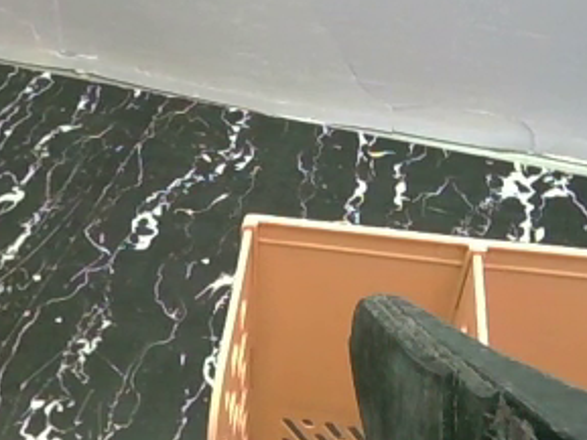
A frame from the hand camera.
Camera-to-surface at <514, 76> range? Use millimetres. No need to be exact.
720 mm
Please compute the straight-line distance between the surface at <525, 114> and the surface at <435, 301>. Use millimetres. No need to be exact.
474 mm
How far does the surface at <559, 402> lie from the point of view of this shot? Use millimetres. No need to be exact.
97 mm
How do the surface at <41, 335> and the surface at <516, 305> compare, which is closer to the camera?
the surface at <516, 305>
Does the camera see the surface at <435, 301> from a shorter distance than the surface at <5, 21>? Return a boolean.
true
